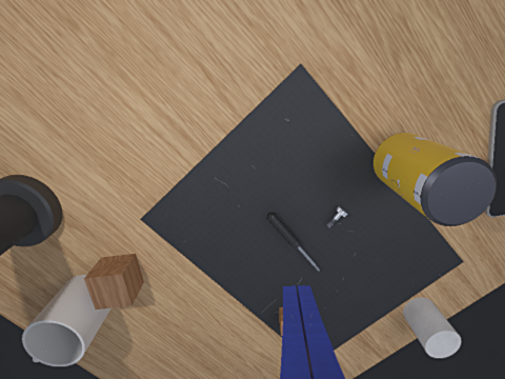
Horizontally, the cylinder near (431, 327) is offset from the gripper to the right.
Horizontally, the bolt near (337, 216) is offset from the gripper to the right.
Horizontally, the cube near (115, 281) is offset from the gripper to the left.
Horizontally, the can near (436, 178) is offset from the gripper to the right.
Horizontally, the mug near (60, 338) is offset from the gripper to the left.
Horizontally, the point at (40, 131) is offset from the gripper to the left.
